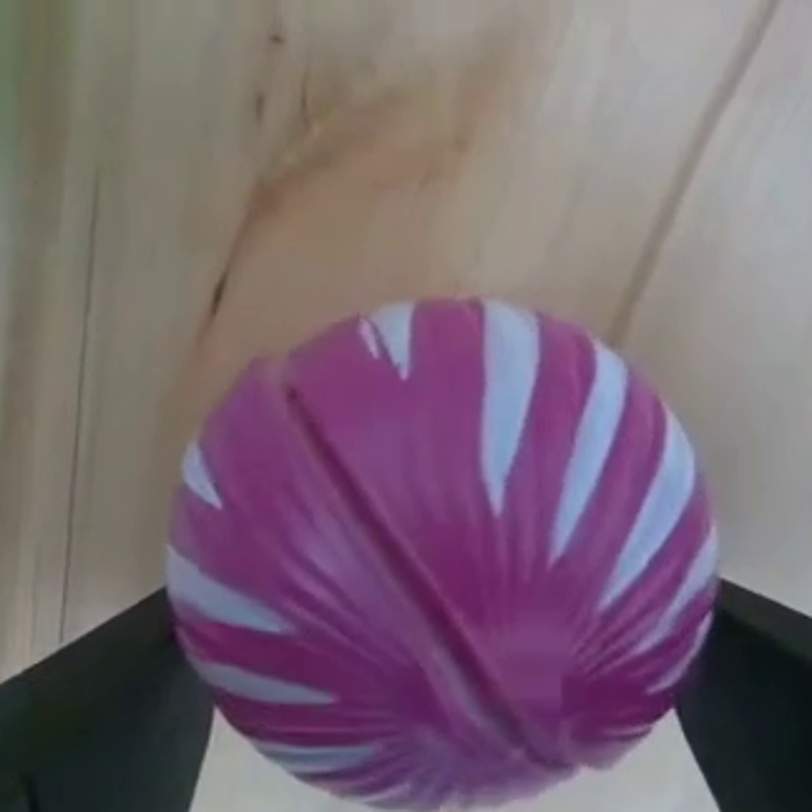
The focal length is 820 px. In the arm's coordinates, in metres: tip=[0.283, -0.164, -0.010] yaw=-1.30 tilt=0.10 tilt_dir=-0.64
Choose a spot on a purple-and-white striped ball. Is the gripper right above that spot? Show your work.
Purple-and-white striped ball: pixel (446, 539)
Where the gripper would land: (441, 595)
Error right in the picture ≈ -0.006 m
Error up in the picture ≈ 0.022 m
Picture right, in the arm's axes = (cos(yaw), sin(yaw)) = (cos(-1.30), sin(-1.30)) = (0.267, -0.964)
Picture up, in the arm's axes = (-sin(yaw), cos(yaw)) = (0.964, 0.267)
Move = error right * picture right + error up * picture up = -0.006 * (0.267, -0.964) + 0.022 * (0.964, 0.267) = (0.020, 0.012) m
Goal = tip + move = (0.283, -0.164) + (0.020, 0.012) = (0.303, -0.152) m
Length of the move = sqrt(0.020^2 + 0.012^2) = 0.023 m
Lined up (within 0.02 m)? 0.023 >= 0.02, so no
